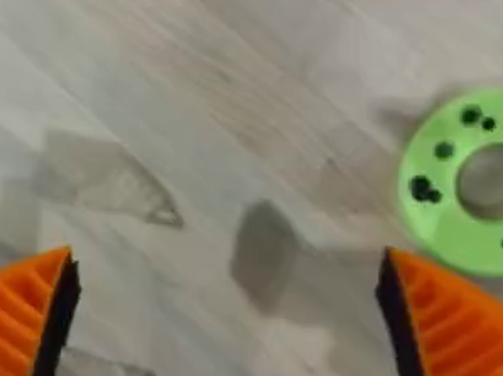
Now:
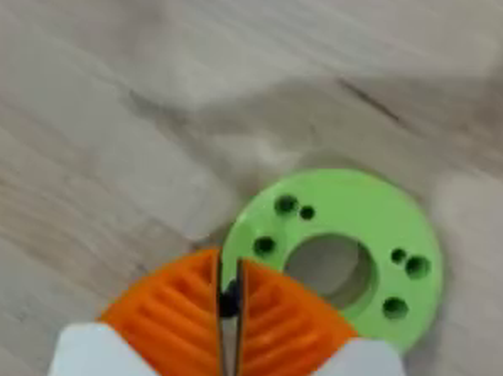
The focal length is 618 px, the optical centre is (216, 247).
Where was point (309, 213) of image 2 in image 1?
[490, 124]
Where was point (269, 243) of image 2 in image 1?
[448, 149]
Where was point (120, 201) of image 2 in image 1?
[323, 104]
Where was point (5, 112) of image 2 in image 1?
[241, 22]
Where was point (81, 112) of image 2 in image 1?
[302, 26]
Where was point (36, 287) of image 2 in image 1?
[242, 169]
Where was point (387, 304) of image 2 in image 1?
out of view
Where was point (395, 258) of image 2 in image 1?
out of view
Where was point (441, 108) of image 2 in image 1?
out of view
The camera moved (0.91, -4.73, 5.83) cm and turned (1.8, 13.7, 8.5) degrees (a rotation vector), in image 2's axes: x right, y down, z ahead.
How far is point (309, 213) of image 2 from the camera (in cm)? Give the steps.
Same point in image 1: (490, 124)
Lens distortion: small
With the camera's turn undone = (490, 124) rotated by (-1.8, -13.7, -8.5) degrees = (309, 126)
Parallax in y = 126 - 213 = -87 px
Pixels from centre = 126 - 247 = -121 px
Depth = (focal length × move down - pixels from centre × move ahead) / parallax = (618 × (-4.73) - (-121) × 5.83) / (-87) = (-2923.14 - (-705.43)) / (-87) = -2217.71 / (-87) = 25.5 cm
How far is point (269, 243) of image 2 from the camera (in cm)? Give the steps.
Same point in image 1: (448, 149)
Lens distortion: small
With the camera's turn undone = (448, 149) rotated by (-1.8, -13.7, -8.5) degrees = (276, 153)
Parallax in y = 153 - 243 = -90 px
Pixels from centre = 153 - 247 = -94 px
Depth = (focal length × move down - pixels from centre × move ahead) / parallax = (618 × (-4.73) - (-94) × 5.83) / (-90) = (-2923.14 - (-548.02)) / (-90) = -2375.12 / (-90) = 26.4 cm
